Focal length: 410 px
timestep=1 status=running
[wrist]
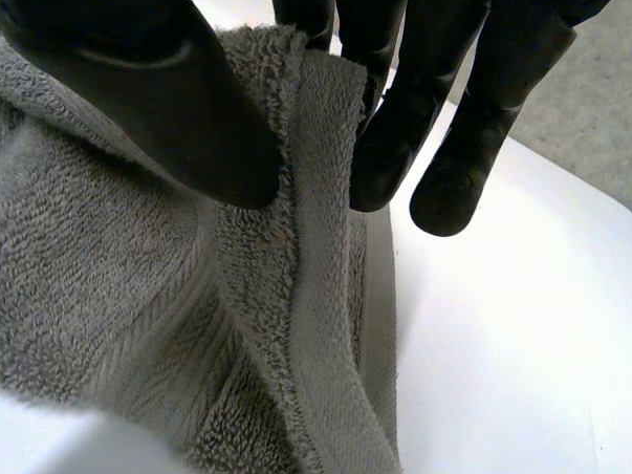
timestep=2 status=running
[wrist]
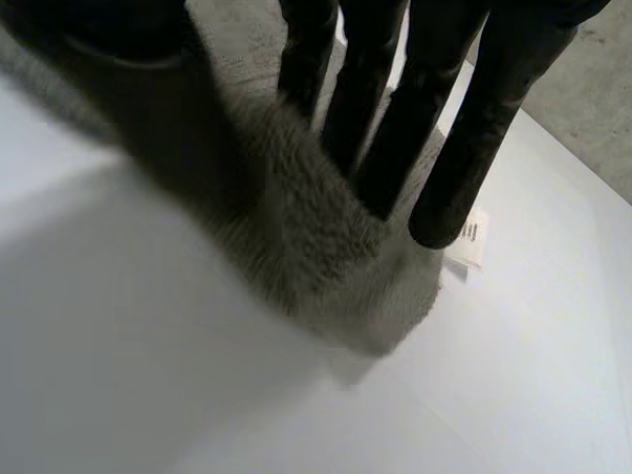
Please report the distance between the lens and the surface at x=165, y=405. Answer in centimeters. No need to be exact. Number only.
9

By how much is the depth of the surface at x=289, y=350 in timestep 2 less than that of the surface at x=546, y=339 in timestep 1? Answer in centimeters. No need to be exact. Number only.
13

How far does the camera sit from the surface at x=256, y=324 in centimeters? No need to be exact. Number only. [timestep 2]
12

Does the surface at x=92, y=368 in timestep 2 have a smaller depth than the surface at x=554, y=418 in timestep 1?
yes

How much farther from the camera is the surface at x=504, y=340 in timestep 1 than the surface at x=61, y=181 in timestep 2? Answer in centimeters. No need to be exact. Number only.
12

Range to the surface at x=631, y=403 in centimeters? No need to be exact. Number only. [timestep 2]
21

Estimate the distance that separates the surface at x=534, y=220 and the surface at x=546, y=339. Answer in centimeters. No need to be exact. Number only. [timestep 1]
16

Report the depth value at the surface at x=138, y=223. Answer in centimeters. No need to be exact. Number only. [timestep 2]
11

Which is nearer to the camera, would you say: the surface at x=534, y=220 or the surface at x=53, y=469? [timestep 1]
surface at x=53, y=469

